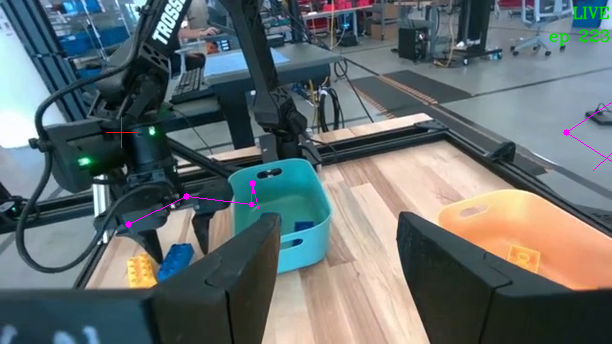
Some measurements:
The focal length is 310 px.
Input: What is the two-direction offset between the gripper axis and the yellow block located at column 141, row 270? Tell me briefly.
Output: Adjust 26.0 centimeters left and 23.6 centimeters down.
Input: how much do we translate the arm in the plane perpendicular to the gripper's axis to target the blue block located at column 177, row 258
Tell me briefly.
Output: 20.0 centimeters left and 21.0 centimeters down, then it's aligned.
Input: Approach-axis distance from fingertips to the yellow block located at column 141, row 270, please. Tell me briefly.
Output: Around 27.7 centimeters forward.
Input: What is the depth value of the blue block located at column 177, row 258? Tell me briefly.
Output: I'd say 43.8 centimeters.
